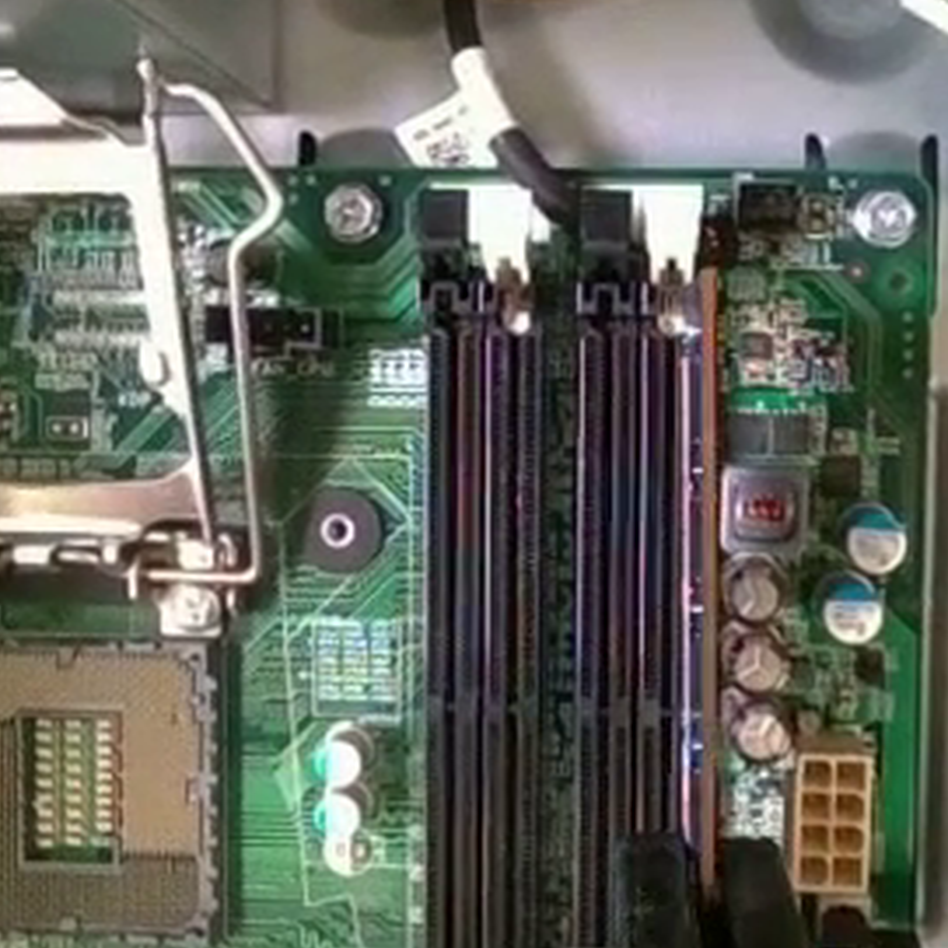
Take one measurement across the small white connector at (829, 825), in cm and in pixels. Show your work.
True size ≈ 2.0 cm
Edge pixels: (826, 892), (835, 735)
Apparent size = √((835 - 826)² + (892 - 735)²) = 157 px
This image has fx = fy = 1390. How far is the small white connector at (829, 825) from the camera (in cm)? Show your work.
Distance from the camera = focal length · true size / apparent size = 1390 · 2.0 / 157 = 17.7 cm
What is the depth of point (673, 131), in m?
0.197
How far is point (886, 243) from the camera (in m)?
0.187
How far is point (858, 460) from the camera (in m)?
0.188
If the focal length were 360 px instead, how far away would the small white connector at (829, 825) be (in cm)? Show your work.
Distance from the camera = focal length · true size / apparent size = 360 · 2.0 / 157 = 4.6 cm
